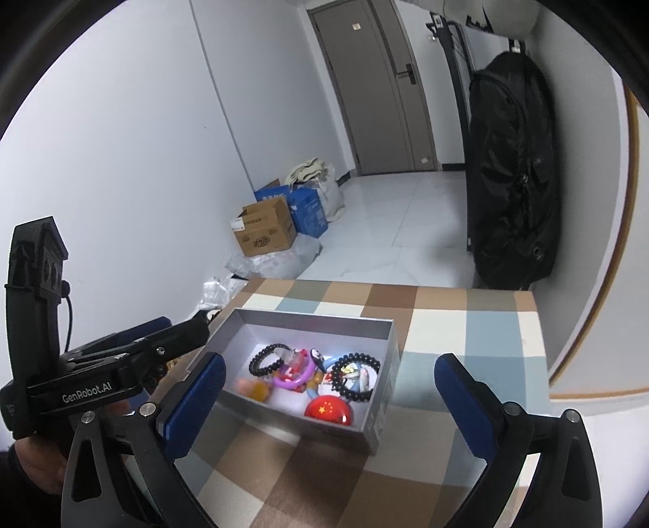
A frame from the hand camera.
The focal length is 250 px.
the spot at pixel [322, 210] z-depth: 146 cm
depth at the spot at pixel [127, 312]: 75 cm
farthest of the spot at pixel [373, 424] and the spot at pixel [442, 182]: the spot at pixel [442, 182]
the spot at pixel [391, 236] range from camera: 128 cm
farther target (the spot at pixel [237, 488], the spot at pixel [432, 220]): the spot at pixel [432, 220]
